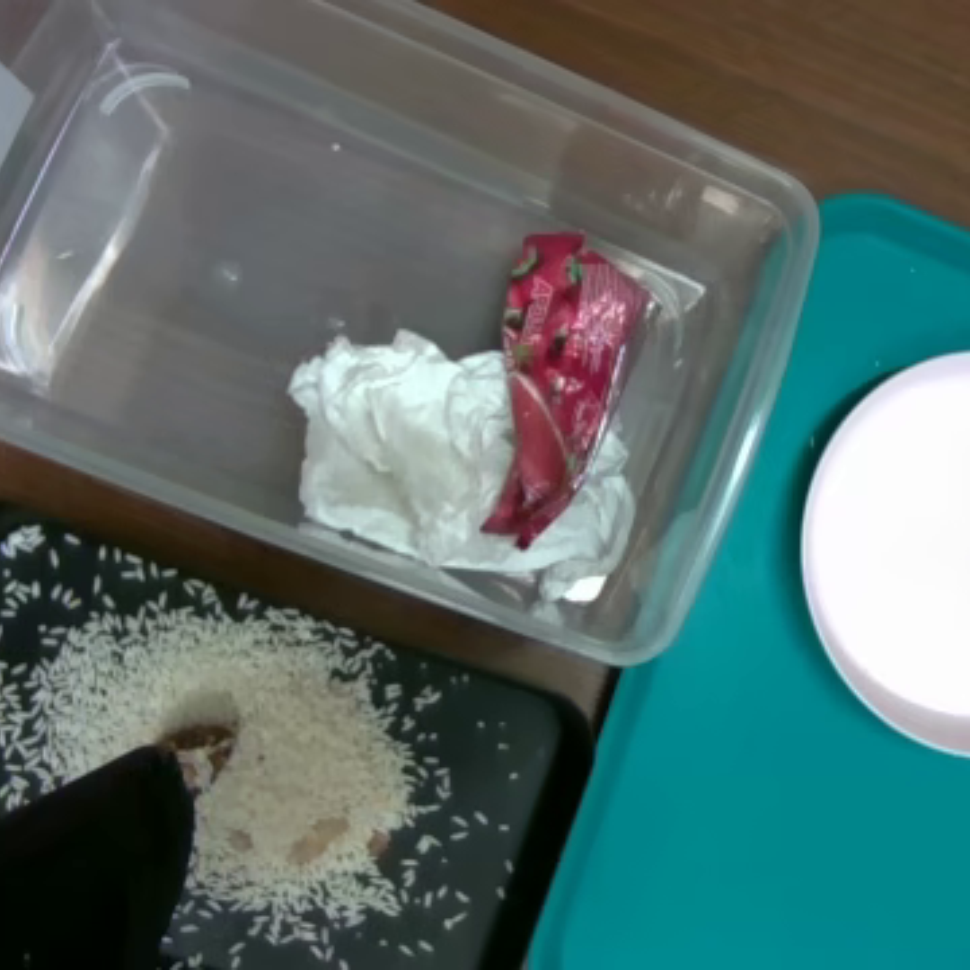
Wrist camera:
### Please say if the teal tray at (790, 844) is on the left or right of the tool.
Right.

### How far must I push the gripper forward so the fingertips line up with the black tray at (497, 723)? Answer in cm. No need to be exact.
23 cm.

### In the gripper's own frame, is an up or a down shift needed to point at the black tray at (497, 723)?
Down.

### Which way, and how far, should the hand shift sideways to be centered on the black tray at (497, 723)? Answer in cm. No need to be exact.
Left 5 cm.

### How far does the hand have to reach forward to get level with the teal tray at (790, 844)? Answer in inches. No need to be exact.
8 in.

